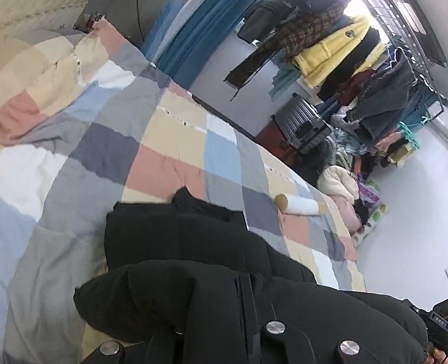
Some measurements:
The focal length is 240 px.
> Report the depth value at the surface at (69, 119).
roughly 54.4 centimeters
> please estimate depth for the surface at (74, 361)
roughly 23.2 centimeters
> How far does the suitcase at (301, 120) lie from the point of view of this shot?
roughly 219.9 centimeters
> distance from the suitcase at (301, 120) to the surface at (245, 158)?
roughly 141.1 centimeters
